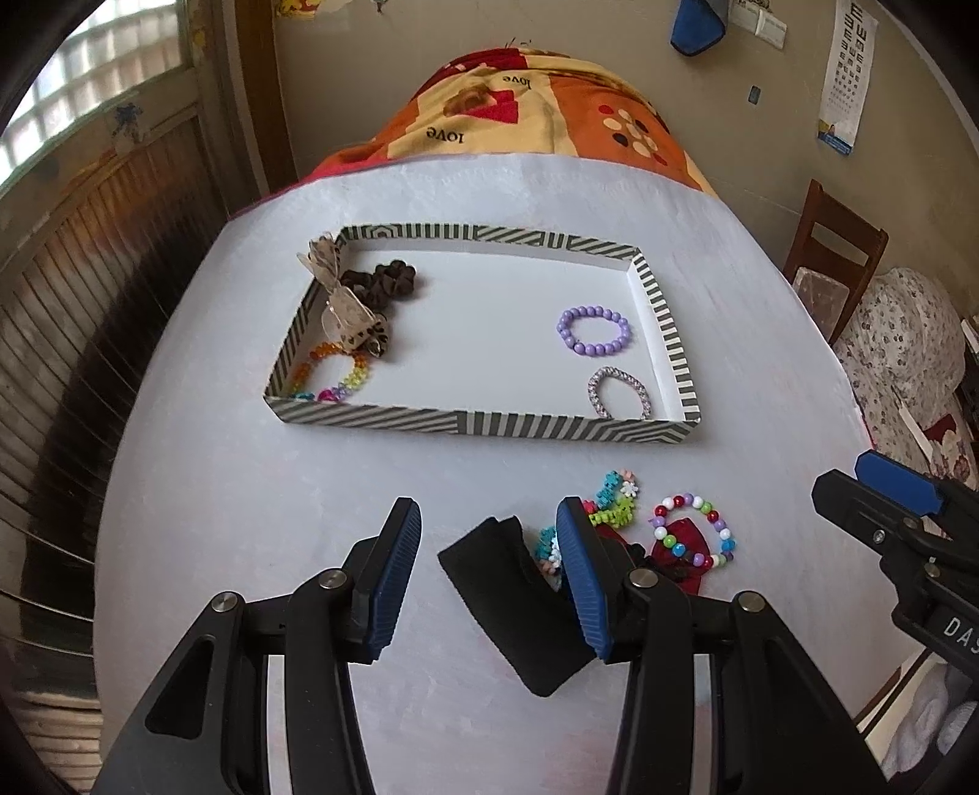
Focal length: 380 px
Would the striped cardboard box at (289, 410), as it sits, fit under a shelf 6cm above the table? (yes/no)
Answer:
yes
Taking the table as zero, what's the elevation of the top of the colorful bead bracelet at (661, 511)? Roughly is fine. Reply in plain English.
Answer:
Its top is 2cm up.
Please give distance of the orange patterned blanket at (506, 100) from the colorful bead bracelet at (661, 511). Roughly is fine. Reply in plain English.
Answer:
Close to 64cm.
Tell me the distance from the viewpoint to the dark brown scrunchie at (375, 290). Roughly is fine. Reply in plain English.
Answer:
The depth is 33cm.
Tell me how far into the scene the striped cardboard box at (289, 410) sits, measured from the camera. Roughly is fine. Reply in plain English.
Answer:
Roughly 25cm from the viewpoint.
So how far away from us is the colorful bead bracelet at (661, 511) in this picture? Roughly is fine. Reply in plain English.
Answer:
24cm or so.
